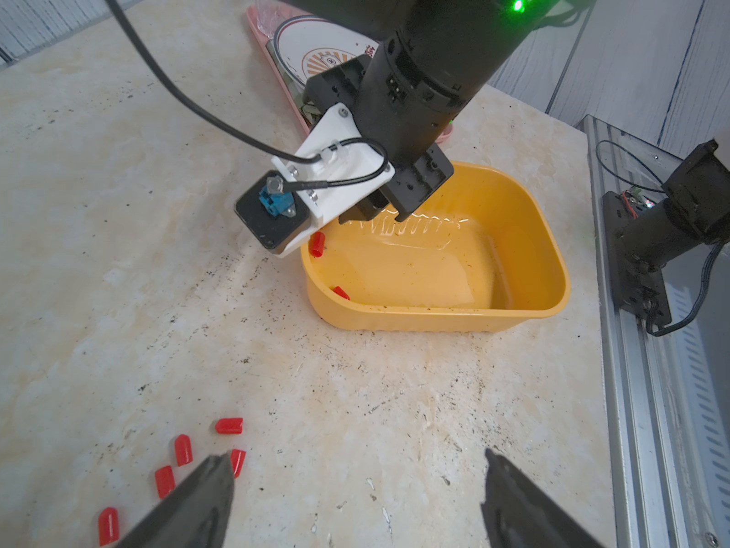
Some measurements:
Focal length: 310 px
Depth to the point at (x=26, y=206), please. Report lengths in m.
Around 0.243 m.

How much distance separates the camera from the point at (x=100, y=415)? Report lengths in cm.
Its depth is about 19.0 cm.

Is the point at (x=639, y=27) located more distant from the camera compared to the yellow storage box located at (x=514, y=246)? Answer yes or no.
yes

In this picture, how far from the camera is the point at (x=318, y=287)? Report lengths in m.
Its depth is about 0.217 m.

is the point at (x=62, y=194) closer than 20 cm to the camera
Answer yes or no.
no

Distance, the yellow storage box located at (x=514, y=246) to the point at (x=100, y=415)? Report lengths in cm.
About 38.6 cm apart.

